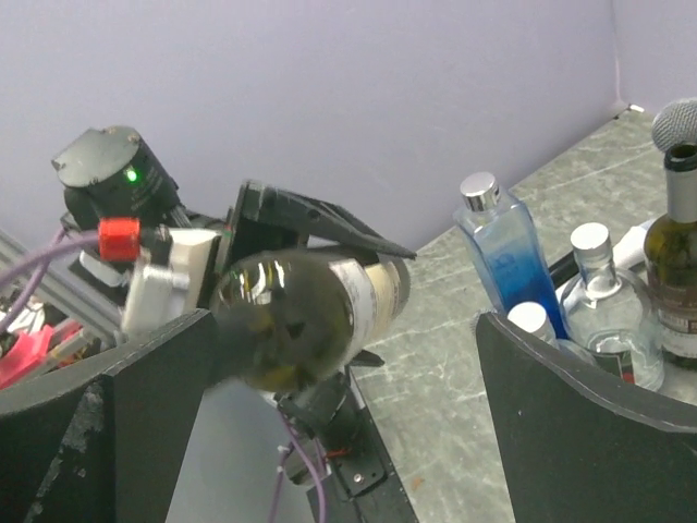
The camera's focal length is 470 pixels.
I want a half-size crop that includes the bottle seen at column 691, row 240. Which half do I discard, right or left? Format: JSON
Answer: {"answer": "left"}
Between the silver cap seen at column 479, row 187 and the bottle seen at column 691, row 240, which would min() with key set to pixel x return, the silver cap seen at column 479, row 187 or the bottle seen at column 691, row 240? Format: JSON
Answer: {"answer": "the silver cap"}
